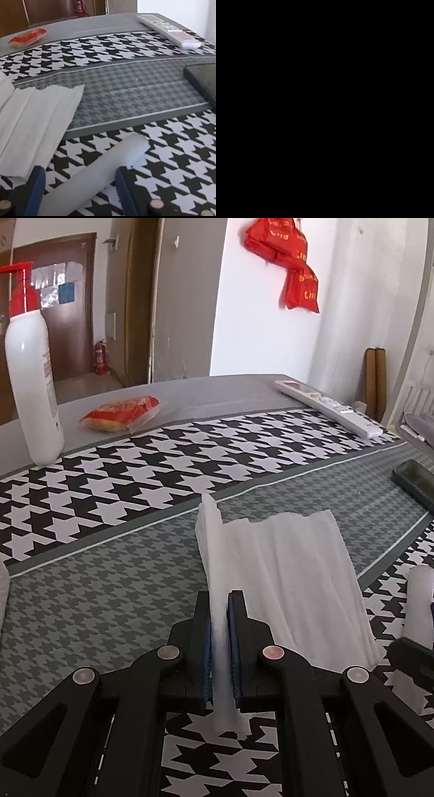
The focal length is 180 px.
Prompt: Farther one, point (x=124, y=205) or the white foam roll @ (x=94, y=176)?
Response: The white foam roll @ (x=94, y=176)

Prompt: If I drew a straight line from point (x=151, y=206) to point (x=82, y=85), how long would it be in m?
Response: 0.160 meters

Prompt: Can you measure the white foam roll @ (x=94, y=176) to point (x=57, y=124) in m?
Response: 0.067 meters

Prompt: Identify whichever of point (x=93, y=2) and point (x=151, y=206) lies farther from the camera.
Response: Point (x=93, y=2)

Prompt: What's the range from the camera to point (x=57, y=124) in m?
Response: 0.163 meters

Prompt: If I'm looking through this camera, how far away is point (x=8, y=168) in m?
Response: 0.130 meters

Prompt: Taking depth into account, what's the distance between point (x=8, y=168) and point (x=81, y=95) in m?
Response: 0.107 meters

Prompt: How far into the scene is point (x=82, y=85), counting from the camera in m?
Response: 0.206 meters

